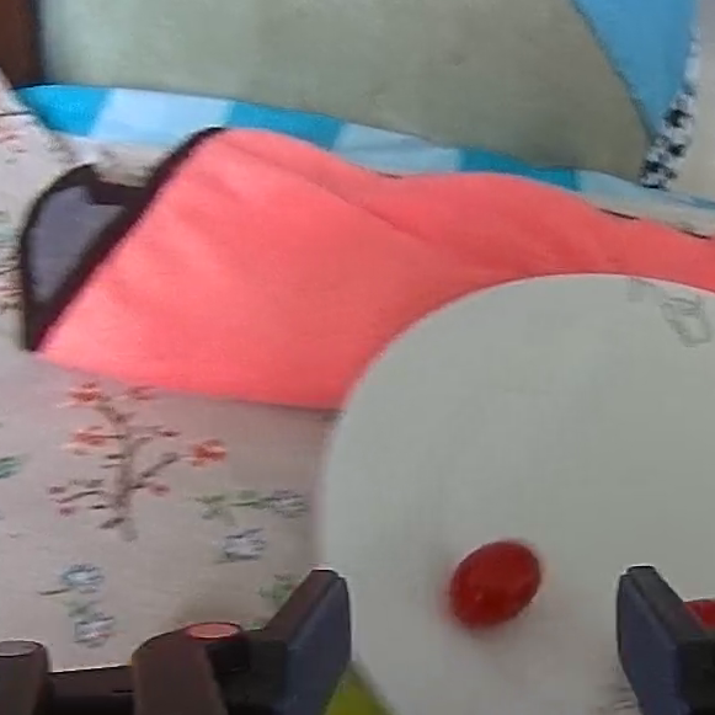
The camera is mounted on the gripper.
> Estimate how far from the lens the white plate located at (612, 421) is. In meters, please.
The white plate located at (612, 421) sits about 0.290 m away.
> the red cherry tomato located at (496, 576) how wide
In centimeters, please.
I'd estimate 2.5 cm.
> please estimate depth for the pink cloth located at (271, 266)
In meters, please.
0.286 m from the camera.
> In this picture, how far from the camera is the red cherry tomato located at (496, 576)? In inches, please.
Maybe 8.7 in.
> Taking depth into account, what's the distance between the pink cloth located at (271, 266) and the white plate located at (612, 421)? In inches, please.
It's about 4.7 in.
